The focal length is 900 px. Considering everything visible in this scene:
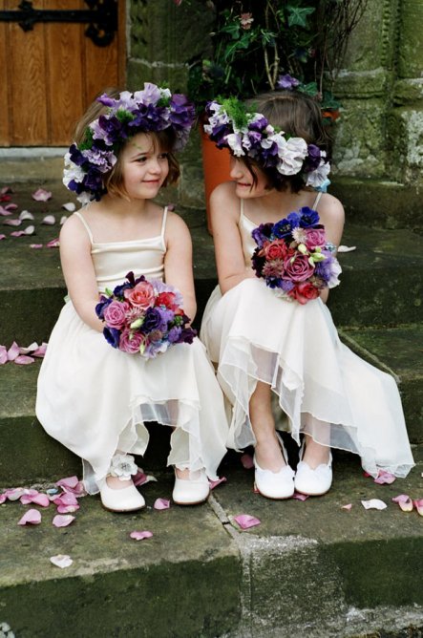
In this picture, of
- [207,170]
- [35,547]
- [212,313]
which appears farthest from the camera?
[207,170]

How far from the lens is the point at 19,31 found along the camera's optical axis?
16.1 ft

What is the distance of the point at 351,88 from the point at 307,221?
1803 mm

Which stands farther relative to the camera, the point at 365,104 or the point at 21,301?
the point at 365,104

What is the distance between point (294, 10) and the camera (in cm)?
362

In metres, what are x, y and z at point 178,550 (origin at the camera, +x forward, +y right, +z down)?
(2.50, -0.09, 0.64)

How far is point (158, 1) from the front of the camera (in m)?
4.29

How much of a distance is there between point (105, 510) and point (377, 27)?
2.67 metres

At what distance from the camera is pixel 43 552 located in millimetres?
2467

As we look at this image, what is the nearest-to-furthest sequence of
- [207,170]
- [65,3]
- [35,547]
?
[35,547] < [207,170] < [65,3]

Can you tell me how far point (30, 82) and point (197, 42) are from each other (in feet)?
3.60

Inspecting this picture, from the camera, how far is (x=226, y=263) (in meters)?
3.03

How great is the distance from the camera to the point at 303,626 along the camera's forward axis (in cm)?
254

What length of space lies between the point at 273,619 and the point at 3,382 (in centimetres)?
121

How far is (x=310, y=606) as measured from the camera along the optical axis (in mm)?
2566

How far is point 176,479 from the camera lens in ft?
9.21

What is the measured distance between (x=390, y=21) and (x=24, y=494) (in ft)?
9.05

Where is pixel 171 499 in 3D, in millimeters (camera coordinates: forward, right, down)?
(2826, -125, 562)

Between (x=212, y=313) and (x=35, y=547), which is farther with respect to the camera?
(x=212, y=313)

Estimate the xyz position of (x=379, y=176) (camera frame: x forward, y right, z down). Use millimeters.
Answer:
(4449, 826, -702)

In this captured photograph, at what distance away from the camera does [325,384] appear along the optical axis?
2809 mm

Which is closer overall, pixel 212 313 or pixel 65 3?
pixel 212 313

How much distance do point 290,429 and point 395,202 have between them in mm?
1718
